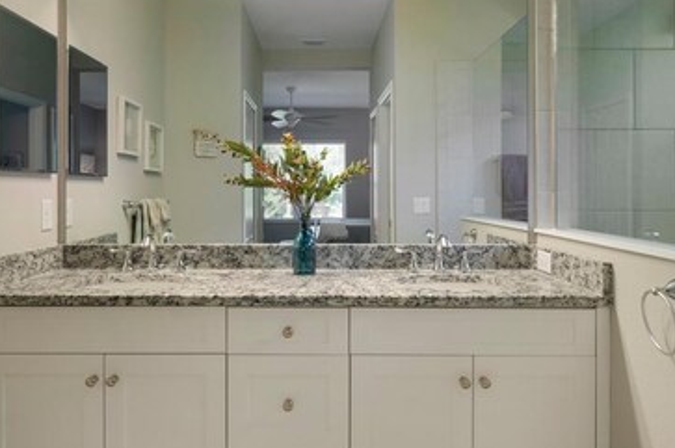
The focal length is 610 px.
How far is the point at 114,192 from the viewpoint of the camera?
90.1 inches

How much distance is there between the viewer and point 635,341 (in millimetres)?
1665

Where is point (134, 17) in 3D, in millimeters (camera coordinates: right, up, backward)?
(-780, 794, -2277)

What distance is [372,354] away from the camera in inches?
69.1

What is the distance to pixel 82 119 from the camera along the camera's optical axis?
225 cm

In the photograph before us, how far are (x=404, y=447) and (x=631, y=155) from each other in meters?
1.15

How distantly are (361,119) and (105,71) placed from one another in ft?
3.27

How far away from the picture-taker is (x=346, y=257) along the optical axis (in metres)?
2.29

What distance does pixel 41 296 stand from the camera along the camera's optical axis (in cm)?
172

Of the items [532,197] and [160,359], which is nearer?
[160,359]

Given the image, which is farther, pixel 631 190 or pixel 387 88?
pixel 387 88

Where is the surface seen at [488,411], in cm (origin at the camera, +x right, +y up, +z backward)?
(43, -53, -176)

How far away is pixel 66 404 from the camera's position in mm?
1740

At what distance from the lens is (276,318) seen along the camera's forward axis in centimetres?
175

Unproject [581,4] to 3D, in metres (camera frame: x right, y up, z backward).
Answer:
(0.88, 0.79, -2.18)

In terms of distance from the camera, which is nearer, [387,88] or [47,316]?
[47,316]

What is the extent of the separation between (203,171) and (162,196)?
0.18 meters

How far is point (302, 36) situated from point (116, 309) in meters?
1.24

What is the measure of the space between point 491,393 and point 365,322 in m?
0.41

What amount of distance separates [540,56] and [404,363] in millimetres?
1304

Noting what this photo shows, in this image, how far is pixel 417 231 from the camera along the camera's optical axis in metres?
2.31
